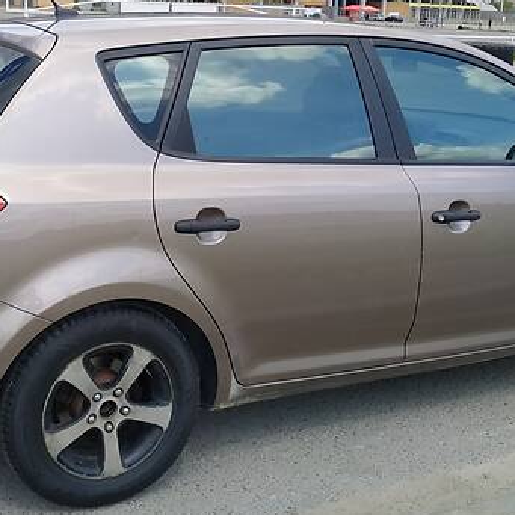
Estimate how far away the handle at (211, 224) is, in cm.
250.0
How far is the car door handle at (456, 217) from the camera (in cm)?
291.1
